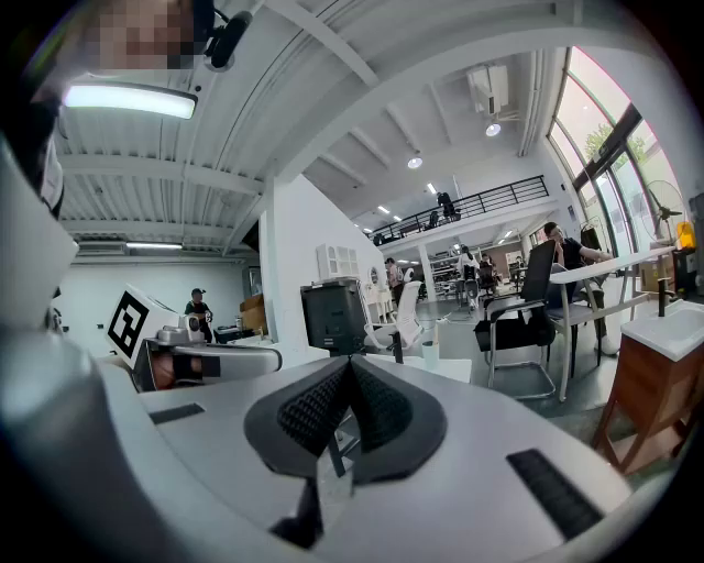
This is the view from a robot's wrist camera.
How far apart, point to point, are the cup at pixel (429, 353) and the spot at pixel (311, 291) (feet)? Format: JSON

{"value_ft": 4.3}

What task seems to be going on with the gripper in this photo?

No clear task is under way, as the gripper's jaws hold nothing and it seems to be just held up in the room.

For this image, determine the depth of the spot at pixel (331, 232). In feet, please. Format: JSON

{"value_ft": 11.6}

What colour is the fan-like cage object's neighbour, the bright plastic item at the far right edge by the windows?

Yellow

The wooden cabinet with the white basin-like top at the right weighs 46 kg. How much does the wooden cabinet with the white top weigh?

46 kg

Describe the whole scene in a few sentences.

A fisheye view shows a large, bright workspace with a high white ceiling, tall windows on the right and an upper level with a railing. Desks, office chairs and several people are spread around the room. Dark gripper jaws are in the foreground, and a white block with a black-and-white square marker is on the left.

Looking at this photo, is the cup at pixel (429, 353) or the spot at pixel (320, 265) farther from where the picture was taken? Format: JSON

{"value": "spot at pixel (320, 265)"}

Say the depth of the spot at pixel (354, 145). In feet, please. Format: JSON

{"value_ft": 15.4}

